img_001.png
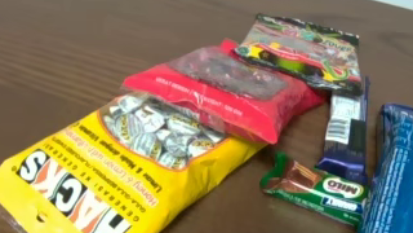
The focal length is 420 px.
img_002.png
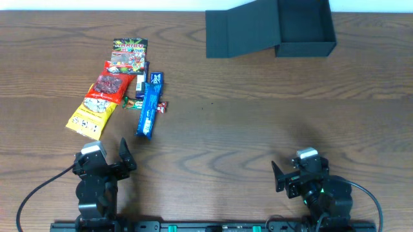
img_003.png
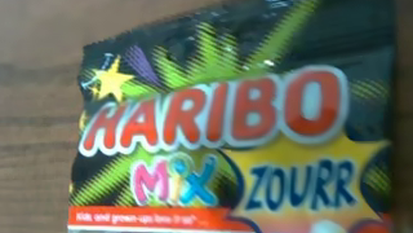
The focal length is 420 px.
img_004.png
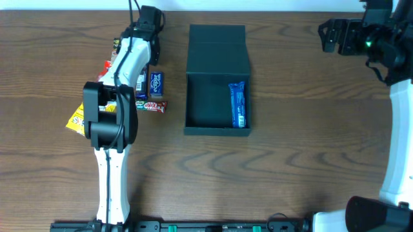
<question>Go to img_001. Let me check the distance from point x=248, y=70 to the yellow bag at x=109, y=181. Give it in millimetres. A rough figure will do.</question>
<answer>About 142 mm</answer>
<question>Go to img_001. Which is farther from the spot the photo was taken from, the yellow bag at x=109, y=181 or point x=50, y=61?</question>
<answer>Point x=50, y=61</answer>
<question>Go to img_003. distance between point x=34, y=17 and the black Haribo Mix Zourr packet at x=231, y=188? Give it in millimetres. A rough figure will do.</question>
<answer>About 131 mm</answer>
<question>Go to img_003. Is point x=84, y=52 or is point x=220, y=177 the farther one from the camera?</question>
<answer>Point x=84, y=52</answer>
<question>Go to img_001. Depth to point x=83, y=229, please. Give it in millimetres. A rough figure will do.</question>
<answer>About 236 mm</answer>
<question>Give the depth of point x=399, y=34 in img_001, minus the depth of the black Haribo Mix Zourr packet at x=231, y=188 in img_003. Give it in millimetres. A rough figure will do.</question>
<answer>379 mm</answer>
